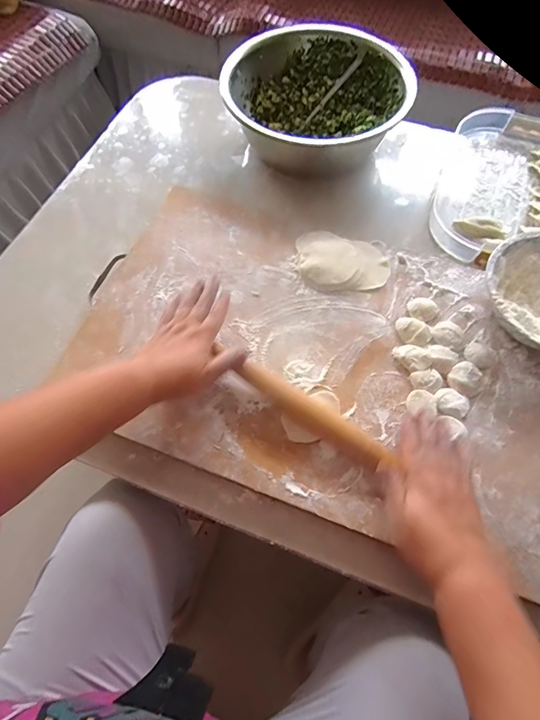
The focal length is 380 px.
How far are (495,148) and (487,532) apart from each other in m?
0.586

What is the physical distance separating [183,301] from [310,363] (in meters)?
0.163

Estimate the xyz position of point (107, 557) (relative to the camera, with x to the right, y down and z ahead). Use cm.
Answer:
(-17.2, 20.9, 40.3)

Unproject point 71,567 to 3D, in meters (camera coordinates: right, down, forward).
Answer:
(-0.208, 0.218, 0.400)

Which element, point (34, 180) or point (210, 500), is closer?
point (210, 500)

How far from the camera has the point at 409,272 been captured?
495 mm

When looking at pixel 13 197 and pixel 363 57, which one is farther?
pixel 13 197

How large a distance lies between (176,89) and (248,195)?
0.976 feet

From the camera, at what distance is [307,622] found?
70.6cm

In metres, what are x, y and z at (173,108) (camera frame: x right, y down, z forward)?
(-0.169, -0.438, 0.663)

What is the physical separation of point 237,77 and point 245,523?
63.7 cm

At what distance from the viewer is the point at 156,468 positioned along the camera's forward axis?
0.420 metres

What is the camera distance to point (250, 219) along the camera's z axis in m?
0.536

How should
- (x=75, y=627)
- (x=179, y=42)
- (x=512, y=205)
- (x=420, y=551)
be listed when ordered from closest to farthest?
(x=420, y=551) → (x=75, y=627) → (x=512, y=205) → (x=179, y=42)

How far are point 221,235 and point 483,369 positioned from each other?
370 millimetres

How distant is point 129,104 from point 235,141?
0.653 ft

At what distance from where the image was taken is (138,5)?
963 mm

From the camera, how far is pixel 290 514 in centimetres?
40.2

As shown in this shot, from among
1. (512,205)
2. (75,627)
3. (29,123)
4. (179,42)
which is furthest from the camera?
(179,42)

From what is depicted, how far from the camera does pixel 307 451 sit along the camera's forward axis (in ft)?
1.322

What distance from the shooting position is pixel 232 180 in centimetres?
59.0

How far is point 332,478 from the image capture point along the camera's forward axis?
393mm

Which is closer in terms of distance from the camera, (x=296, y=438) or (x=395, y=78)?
(x=296, y=438)
